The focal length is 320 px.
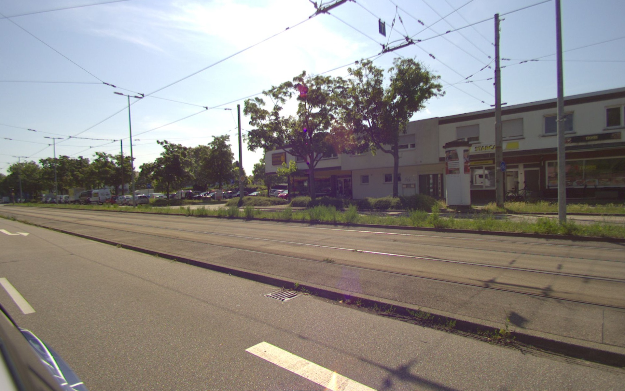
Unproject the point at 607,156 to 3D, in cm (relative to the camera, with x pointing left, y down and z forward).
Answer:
(-2026, -249, 2197)

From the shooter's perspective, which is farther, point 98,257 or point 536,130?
point 536,130

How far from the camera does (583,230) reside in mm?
8366

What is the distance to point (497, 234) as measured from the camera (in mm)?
9289

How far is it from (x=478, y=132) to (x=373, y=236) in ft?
65.6

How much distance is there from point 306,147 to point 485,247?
20.4 metres

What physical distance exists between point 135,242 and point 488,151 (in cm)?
2471

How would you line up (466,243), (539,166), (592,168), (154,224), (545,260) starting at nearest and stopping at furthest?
(545,260) → (466,243) → (154,224) → (592,168) → (539,166)

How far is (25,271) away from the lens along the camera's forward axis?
22.3 feet

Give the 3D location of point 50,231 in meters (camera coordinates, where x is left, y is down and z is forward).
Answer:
(12.32, 1.74, 15.54)

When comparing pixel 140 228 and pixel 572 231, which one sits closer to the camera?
pixel 572 231

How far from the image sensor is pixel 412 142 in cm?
2895

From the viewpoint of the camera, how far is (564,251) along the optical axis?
6957mm

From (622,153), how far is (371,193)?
18943 millimetres

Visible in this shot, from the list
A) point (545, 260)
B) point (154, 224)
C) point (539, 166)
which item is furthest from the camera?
point (539, 166)

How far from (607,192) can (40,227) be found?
31.6 metres

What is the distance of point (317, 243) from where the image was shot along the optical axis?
356 inches

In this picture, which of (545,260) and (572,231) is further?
(572,231)

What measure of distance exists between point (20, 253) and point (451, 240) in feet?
39.1

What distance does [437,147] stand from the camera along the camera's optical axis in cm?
2734

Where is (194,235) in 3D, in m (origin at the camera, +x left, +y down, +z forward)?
(4.17, 1.45, 11.93)

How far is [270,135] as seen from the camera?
27.9 m

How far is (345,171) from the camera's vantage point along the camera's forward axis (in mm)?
36038
